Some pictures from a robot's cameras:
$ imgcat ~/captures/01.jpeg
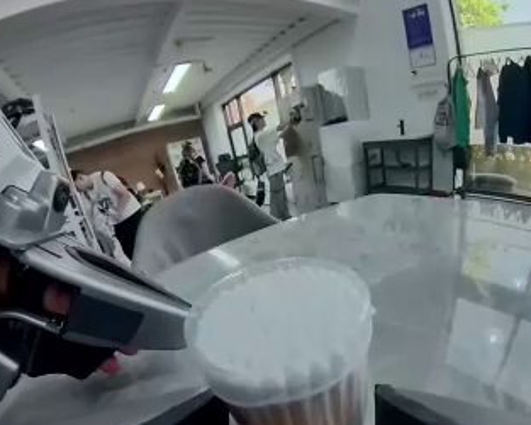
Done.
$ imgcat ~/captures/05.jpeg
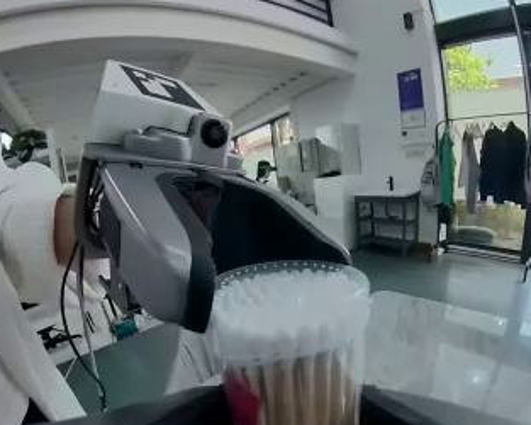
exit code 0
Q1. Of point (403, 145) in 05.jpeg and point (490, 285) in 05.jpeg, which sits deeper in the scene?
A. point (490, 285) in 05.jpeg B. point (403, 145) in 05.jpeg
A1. B

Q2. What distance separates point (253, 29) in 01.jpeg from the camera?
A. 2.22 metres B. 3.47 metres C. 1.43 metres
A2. B

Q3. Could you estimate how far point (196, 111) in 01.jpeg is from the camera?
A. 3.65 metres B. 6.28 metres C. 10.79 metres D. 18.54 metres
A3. B

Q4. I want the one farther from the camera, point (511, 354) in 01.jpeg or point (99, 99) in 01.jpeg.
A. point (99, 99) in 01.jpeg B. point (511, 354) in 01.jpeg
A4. A

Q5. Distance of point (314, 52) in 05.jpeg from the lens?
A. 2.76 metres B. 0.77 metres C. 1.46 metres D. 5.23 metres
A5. A

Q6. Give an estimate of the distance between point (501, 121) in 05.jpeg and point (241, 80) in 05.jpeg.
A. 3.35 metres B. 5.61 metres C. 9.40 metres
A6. A

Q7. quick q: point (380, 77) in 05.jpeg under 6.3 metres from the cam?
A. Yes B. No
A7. A

